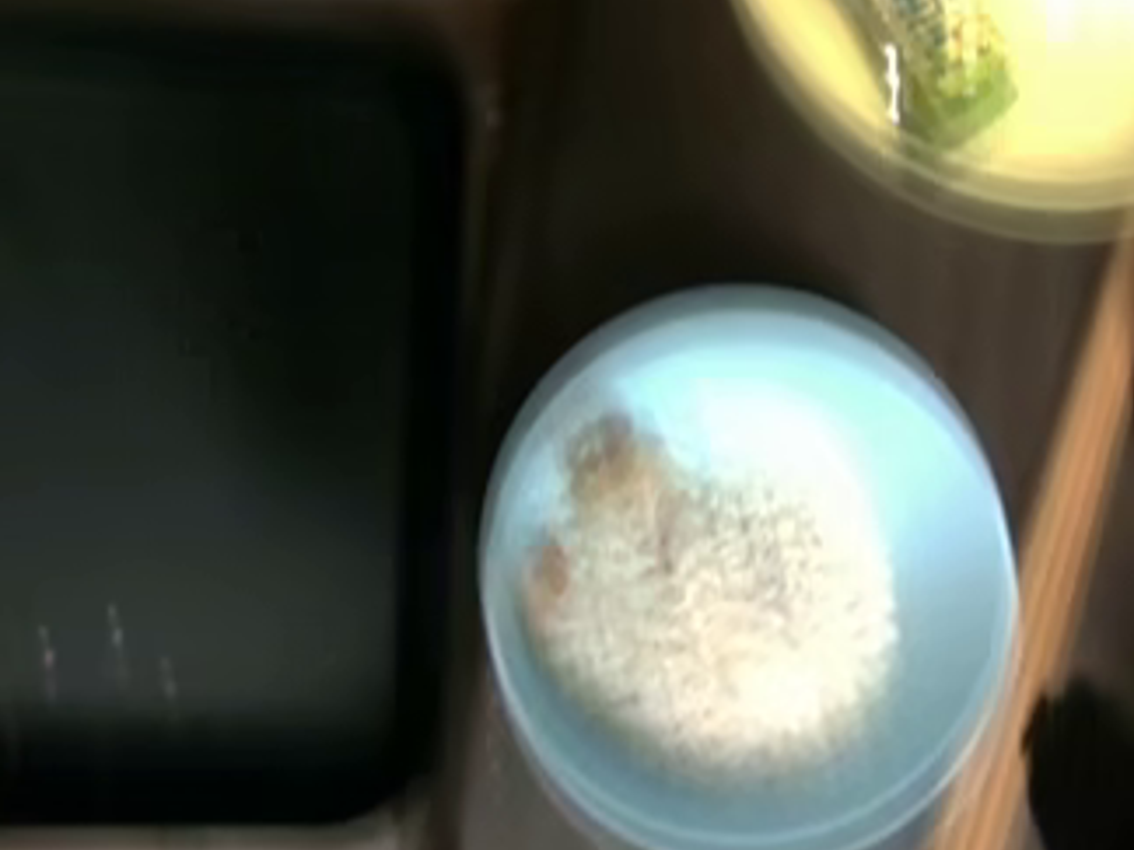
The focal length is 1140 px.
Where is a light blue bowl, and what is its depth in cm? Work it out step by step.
Pixel: (740, 369)
Endpoints: (484, 596), (1013, 596)
Size in pixels = 1013 - 484 = 529 px
Real size ≈ 14.0 cm
Depth = focal length × real size / size in pixels = 1140 × 14.0 / 529 = 30.2 cm
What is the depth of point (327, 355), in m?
0.287
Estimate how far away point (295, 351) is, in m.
0.286
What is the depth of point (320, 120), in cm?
29.6
